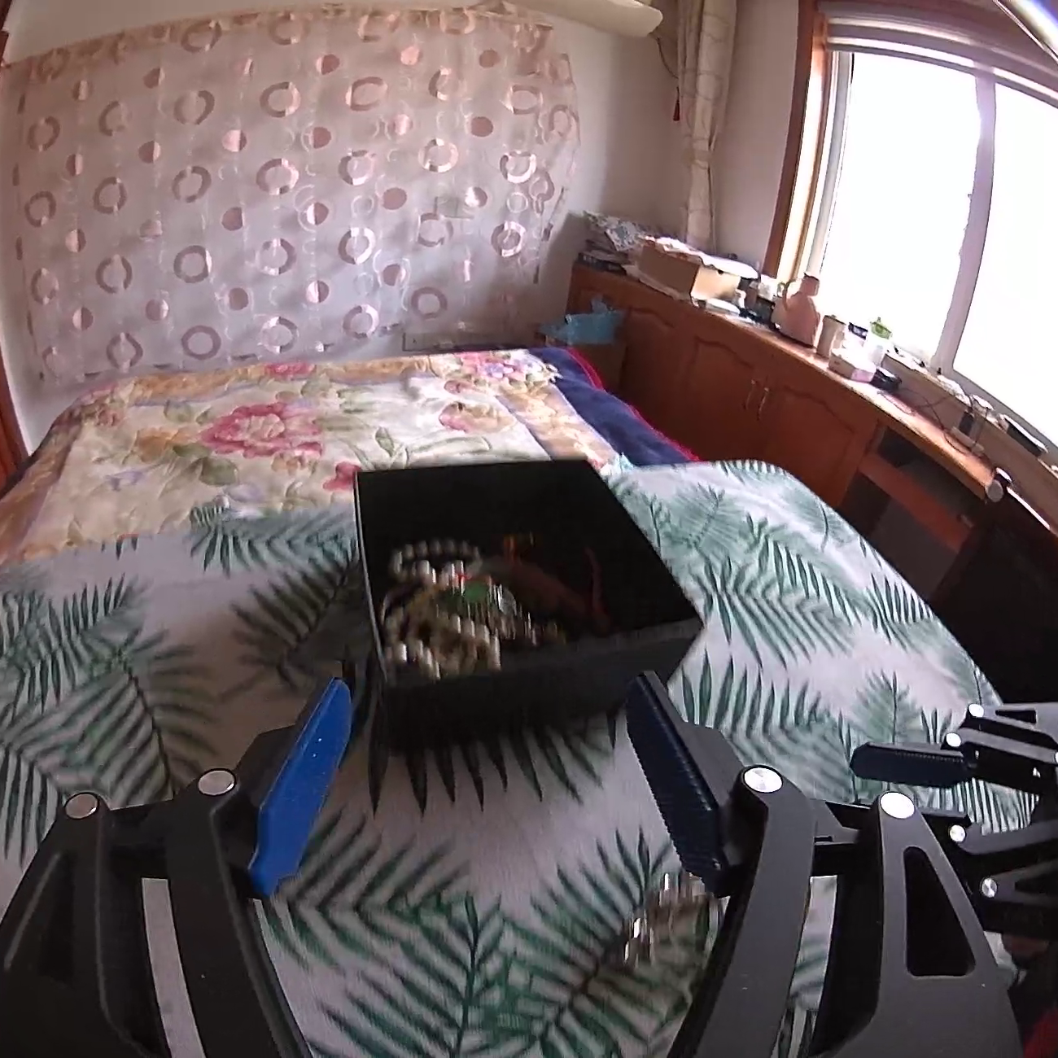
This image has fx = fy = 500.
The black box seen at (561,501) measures 14 centimeters across.
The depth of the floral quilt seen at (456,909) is 14 centimeters.
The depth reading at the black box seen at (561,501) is 28 centimeters.
